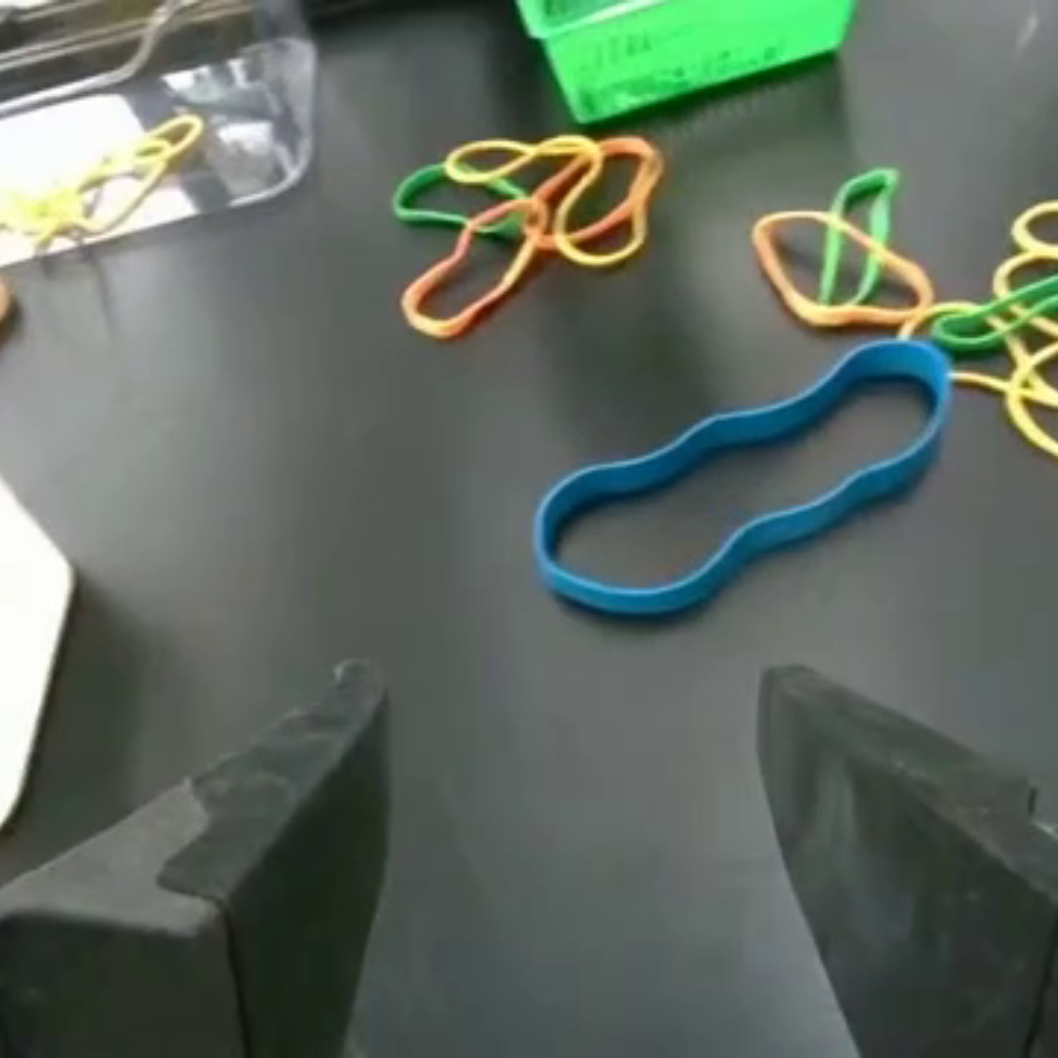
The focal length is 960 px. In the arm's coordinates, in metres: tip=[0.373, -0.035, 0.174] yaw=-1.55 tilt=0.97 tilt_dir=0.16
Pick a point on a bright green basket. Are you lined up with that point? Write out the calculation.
Bright green basket: pixel (639, 48)
Spot straight below the gripper: (671, 983)
Error right in the picture ≈ 0.029 m, after correcting for the viewing angle (in raw pixels, the point is left of the landing spot)
Error up in the picture ≈ 0.365 m
Picture right, in the arm's axes = (cos(yaw), sin(yaw)) = (cos(-1.55), sin(-1.55)) = (0.021, -1.000)
Picture up, in the arm's axes = (-sin(yaw), cos(yaw)) = (1.000, 0.021)
Move = error right × picture right + error up × picture up = 0.029 × (0.021, -1.000) + 0.365 × (1.000, 0.021) = (0.366, -0.021) m
Target = tip + move = (0.373, -0.035) + (0.366, -0.021) = (0.739, -0.056) m
Length of the move = √(0.366² + (-0.021)²) = 0.367 m
Lined up (within 0.02 m)? 0.367 ≥ 0.02, so no
